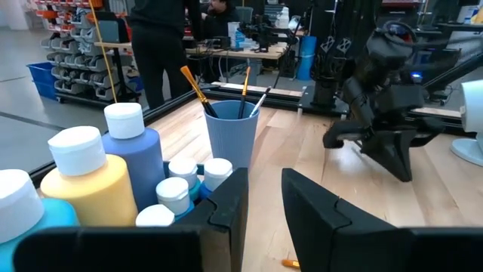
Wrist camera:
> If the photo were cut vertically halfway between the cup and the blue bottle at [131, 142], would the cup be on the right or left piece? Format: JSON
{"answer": "right"}
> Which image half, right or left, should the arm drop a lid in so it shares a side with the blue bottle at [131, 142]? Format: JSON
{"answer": "left"}
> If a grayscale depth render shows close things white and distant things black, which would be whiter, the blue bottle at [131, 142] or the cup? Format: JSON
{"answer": "the blue bottle"}
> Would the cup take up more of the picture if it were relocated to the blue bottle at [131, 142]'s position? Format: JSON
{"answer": "yes"}
